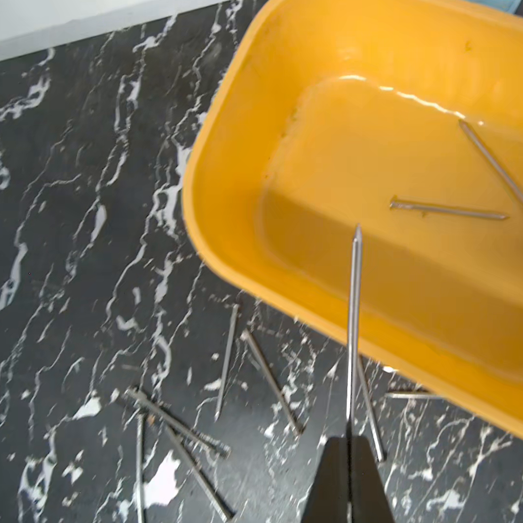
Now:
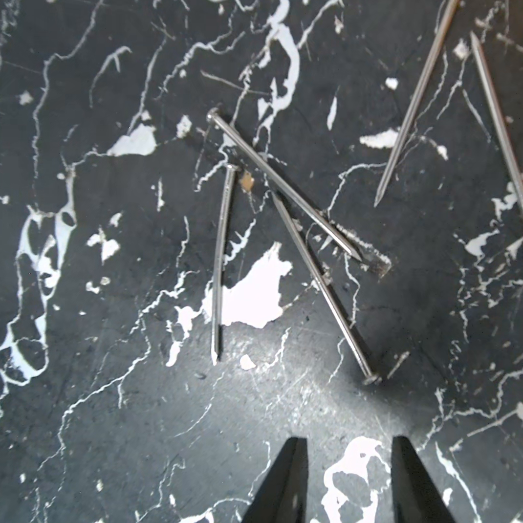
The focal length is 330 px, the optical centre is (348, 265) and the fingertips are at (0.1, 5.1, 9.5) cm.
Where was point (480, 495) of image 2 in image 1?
out of view
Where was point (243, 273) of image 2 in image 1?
[154, 473]
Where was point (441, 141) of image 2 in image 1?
[243, 381]
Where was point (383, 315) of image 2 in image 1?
[231, 480]
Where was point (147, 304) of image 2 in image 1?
[101, 504]
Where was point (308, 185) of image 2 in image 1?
[182, 415]
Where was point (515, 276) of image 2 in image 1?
[291, 444]
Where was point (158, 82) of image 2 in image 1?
[99, 374]
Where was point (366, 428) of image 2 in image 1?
out of view
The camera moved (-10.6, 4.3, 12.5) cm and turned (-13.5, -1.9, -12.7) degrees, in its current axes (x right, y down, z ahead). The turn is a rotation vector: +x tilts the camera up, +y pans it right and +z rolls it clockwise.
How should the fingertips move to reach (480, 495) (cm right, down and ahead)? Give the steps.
In image 1: out of view, so can't triangulate
Depth ≈ 12.2 cm
Right of the camera ≈ 4.9 cm
Down from the camera ≈ 8.0 cm
From the fingertips = (right, down, depth) − fingertips = (4.9, 8.0, 12.2) − (0.1, 5.1, 9.5) = (4.8, 2.9, 2.7) cm
Between the fingers? no
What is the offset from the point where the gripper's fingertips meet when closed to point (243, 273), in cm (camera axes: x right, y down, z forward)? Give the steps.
In image 1: (154, 473)
Lens distortion: small
Without the rotation = (154, 473) rotated by (13.5, 1.9, 12.7) degrees = (157, 335)
Shift in x = 157 − 243 = -86 px
Pixels from centre = 157 − 348 = -191 px
Depth = (focal length × move right − pixels from centre × move ahead) / shift = (330 × (-10.6) − (-191) × 12.5) / (-86) = (-3498 − (-2387.5)) / (-86) = -1110.5 / (-86) = 12.9 cm
Right of the camera = (x − centre x) × depth / focal length = (243 − 348) × 12.9 / 330 = -4.1 cm
Down from the camera = (y − centre y) × depth / focal length = (273 − 265) × 12.9 / 330 = 0.3 cm
From the fingertips = (right, down, depth) − fingertips = (-4.1, 0.3, 12.9) − (0.1, 5.1, 9.5) = (-4.2, -4.8, 3.4) cm
Between the fingers? no
